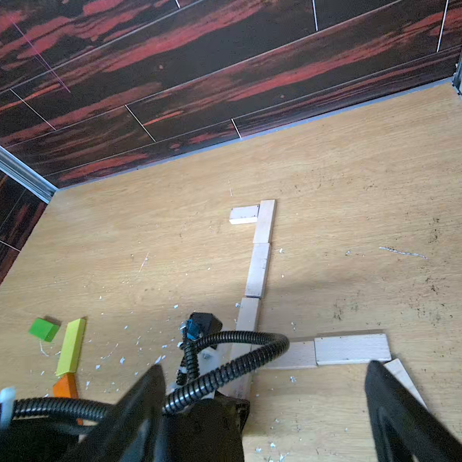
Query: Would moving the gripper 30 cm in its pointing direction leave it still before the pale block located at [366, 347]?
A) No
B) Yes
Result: A)
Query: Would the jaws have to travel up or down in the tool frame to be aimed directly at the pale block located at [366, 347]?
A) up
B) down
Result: B)
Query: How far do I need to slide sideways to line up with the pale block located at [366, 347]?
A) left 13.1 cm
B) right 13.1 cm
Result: B)
